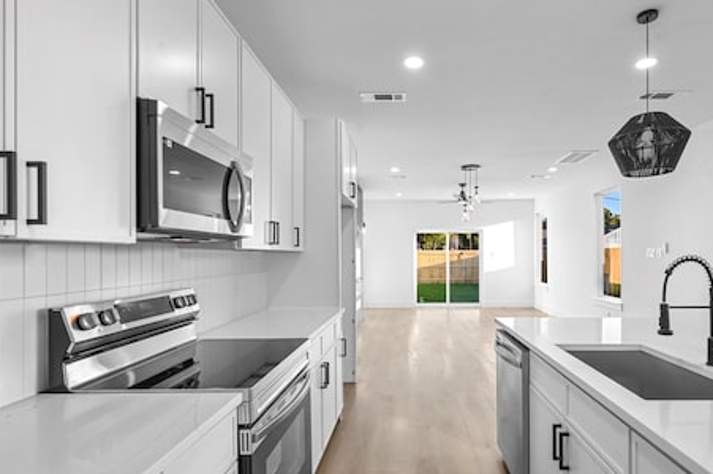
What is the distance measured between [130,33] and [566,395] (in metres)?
1.91

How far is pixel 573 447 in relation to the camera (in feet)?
5.28

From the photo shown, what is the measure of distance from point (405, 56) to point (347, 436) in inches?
105

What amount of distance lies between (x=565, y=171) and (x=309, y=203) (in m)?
4.89

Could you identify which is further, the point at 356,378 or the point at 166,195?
the point at 356,378

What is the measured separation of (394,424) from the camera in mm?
3596

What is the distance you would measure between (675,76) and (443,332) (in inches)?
202

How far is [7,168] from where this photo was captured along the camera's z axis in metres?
1.04

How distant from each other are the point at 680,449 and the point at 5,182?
1504 millimetres

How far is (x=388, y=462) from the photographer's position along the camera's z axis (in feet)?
9.68

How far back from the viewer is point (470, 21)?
2.57 metres

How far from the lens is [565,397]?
1715 millimetres

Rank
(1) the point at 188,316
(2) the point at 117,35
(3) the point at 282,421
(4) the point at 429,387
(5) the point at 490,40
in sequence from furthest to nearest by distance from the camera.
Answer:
(4) the point at 429,387
(5) the point at 490,40
(1) the point at 188,316
(3) the point at 282,421
(2) the point at 117,35

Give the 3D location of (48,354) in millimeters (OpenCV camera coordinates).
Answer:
(-938, 367, 1547)

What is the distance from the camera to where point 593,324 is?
2591 millimetres

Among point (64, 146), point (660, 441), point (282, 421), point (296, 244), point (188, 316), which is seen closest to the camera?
point (660, 441)

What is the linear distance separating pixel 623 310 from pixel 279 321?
5395mm

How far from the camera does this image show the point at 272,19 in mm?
2710

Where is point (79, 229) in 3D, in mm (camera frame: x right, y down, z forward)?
(-681, -14, 1258)

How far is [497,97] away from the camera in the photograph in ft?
12.5

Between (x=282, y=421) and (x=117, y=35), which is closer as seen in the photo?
(x=117, y=35)

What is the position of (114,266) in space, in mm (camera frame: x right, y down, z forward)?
(-937, 120, 1960)

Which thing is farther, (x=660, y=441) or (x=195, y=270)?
(x=195, y=270)
